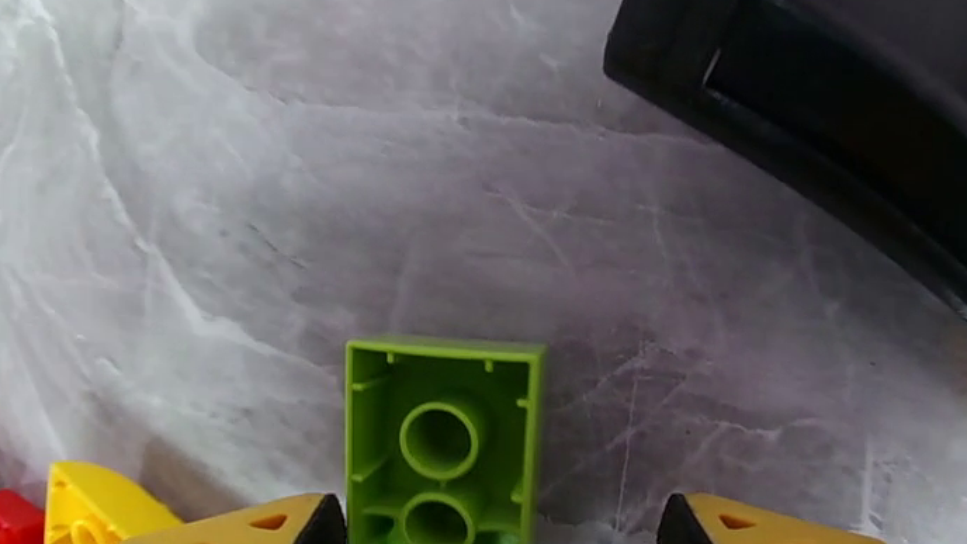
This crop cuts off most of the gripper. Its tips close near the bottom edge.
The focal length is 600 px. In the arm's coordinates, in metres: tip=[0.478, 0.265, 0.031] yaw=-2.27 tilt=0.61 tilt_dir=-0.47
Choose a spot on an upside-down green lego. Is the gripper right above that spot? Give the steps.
Upside-down green lego: at (443, 488)
Spot straight below the gripper: (511, 524)
Gap right in the image: about -0.012 m
Gap up in the image: about 0.006 m
Image right, in the arm's axes = (cos(yaw), sin(yaw)) = (cos(-2.27), sin(-2.27)) = (-0.644, -0.765)
Image up, in the arm's axes = (-sin(yaw), cos(yaw)) = (0.765, -0.644)
Move = gap right * image right + gap up * image up = -0.012 * (-0.644, -0.765) + 0.006 * (0.765, -0.644) = (0.012, 0.005) m
Goal = tip + move = (0.478, 0.265) + (0.012, 0.005) = (0.490, 0.270) m
Length of the move = sqrt(0.012^2 + 0.005^2) = 0.013 m
Lined up (within 0.02 m)? 0.013 < 0.02, so yes
